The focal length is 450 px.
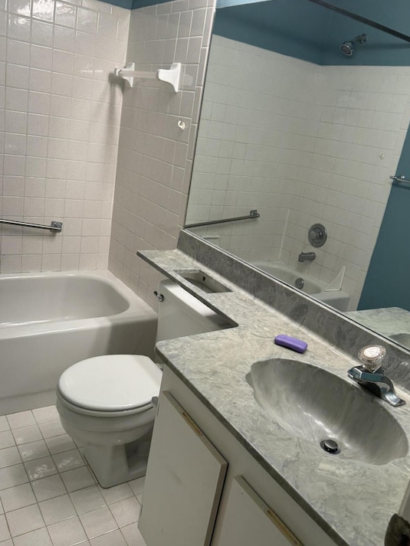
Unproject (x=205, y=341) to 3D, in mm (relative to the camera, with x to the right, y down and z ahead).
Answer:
(0, 194, 1296)

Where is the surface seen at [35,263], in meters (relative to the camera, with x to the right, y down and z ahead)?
(-1.03, -0.06, 2.77)

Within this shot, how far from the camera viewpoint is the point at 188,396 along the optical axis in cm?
117

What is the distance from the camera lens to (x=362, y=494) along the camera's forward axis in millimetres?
824

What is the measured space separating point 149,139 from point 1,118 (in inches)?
31.3

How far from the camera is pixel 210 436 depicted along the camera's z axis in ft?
3.55

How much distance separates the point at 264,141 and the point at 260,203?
25 centimetres

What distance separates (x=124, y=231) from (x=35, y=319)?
0.76m

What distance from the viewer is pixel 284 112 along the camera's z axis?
175 centimetres

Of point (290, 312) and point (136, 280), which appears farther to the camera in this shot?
point (136, 280)

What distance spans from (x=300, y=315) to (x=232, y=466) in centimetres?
65

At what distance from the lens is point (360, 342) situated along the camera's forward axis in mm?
1324

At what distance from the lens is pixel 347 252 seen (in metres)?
1.46

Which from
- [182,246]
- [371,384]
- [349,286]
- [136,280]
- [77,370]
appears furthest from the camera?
[136,280]

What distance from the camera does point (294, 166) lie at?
1.68 metres

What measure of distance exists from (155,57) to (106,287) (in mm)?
1344

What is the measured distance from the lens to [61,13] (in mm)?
2406

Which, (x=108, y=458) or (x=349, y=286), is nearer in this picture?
(x=349, y=286)

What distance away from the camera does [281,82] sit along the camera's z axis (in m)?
1.75

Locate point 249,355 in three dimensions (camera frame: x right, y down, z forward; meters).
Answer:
(0.12, 0.23, 1.26)

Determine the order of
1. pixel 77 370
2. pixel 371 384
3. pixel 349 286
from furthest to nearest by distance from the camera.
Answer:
pixel 77 370 > pixel 349 286 > pixel 371 384

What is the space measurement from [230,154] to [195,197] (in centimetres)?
27

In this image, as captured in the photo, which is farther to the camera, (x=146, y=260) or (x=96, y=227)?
(x=96, y=227)
